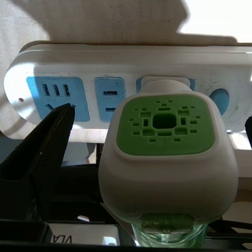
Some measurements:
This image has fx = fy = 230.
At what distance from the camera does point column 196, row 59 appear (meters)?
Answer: 0.121 meters.
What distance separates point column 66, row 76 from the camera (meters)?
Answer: About 0.127 meters from the camera.
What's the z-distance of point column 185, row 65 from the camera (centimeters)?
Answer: Somewhere near 12.0 centimeters.
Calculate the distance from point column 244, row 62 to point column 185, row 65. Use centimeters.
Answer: About 3.2 centimeters apart.
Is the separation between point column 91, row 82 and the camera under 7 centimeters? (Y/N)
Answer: N
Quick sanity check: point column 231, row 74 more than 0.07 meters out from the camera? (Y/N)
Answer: Y
